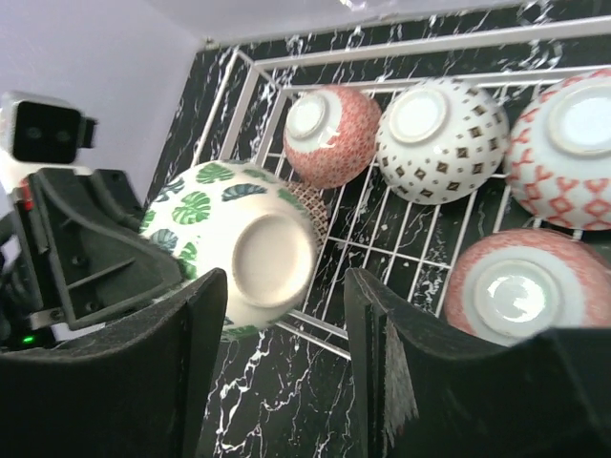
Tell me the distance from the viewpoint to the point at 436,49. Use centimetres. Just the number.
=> 30.9
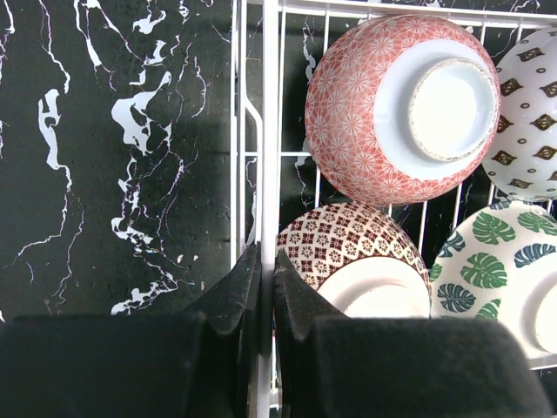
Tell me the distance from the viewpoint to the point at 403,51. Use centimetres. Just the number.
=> 16.4
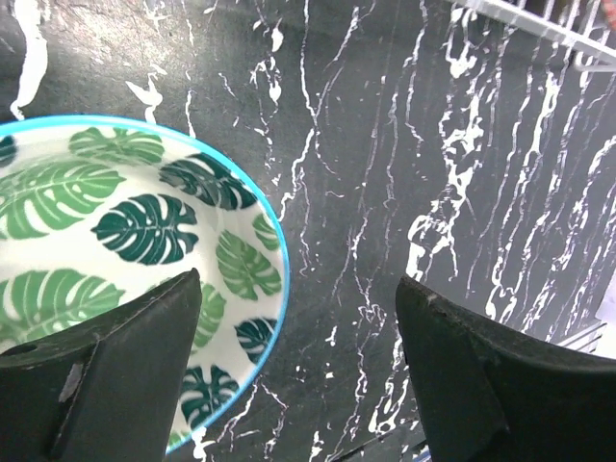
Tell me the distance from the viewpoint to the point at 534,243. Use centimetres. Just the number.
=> 39.3
